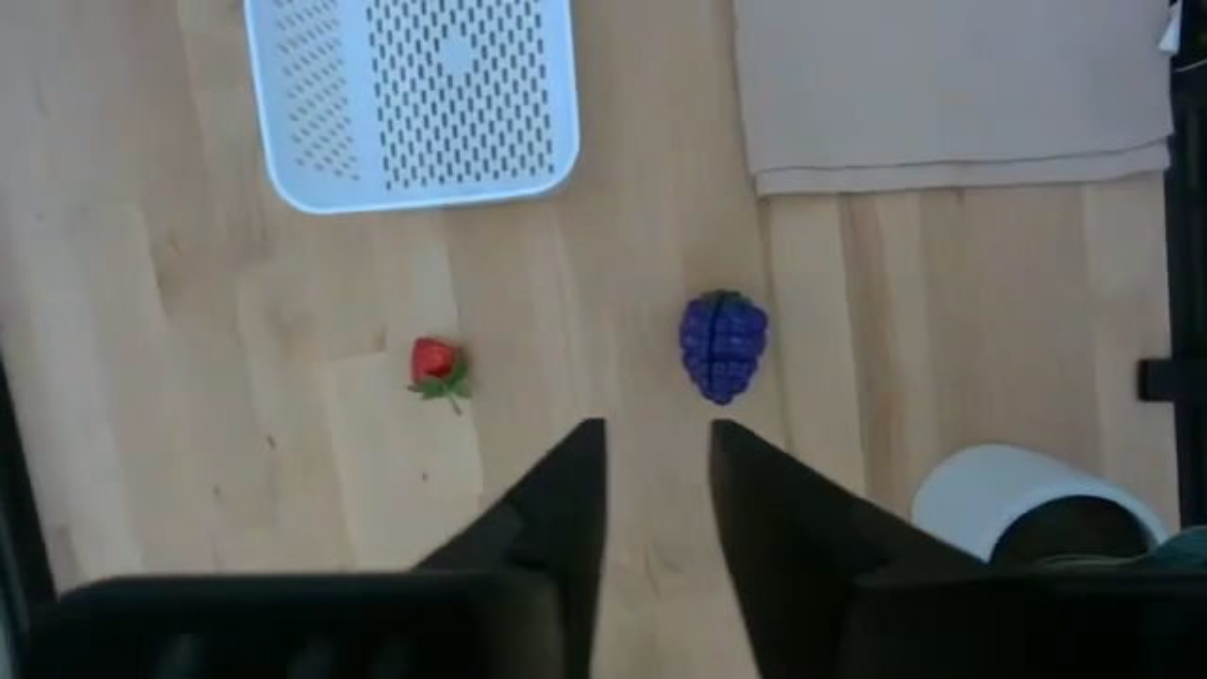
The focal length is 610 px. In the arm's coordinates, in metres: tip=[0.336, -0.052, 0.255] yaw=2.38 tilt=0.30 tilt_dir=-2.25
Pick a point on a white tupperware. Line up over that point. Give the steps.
White tupperware: at (413, 99)
Spot straight below the gripper: (638, 355)
Error right in the picture ~ -0.133 m
Error up in the picture ~ 0.152 m
Picture right, in the arm's axes = (cos(yaw), sin(yaw)) = (cos(2.38), sin(2.38)) = (-0.724, 0.690)
Picture up, in the arm's axes = (-sin(yaw), cos(yaw)) = (-0.690, -0.724)
Move = error right * picture right + error up * picture up = -0.133 * (-0.724, 0.690) + 0.152 * (-0.690, -0.724) = (-0.009, -0.202) m
Goal = tip + move = (0.336, -0.052) + (-0.009, -0.202) = (0.327, -0.254) m
Distance to move = sqrt((-0.009)**2 + (-0.202)**2) = 0.202 m
Lined up before moving (within 0.02 m)? 0.202 >= 0.02, so no
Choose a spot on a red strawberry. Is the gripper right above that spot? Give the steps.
Red strawberry: at (434, 363)
Spot straight below the gripper: (638, 355)
Error right in the picture ~ -0.118 m
Error up in the picture ~ -0.004 m
Picture right, in the arm's axes = (cos(yaw), sin(yaw)) = (cos(2.38), sin(2.38)) = (-0.724, 0.690)
Picture up, in the arm's axes = (-sin(yaw), cos(yaw)) = (-0.690, -0.724)
Move = error right * picture right + error up * picture up = -0.118 * (-0.724, 0.690) + (-0.004) * (-0.690, -0.724) = (0.088, -0.079) m
Goal = tip + move = (0.336, -0.052) + (0.088, -0.079) = (0.424, -0.131) m
Distance to move = sqrt(0.088**2 + (-0.079)**2) = 0.118 m
Lined up (within 0.02 m)? 0.118 >= 0.02, so no
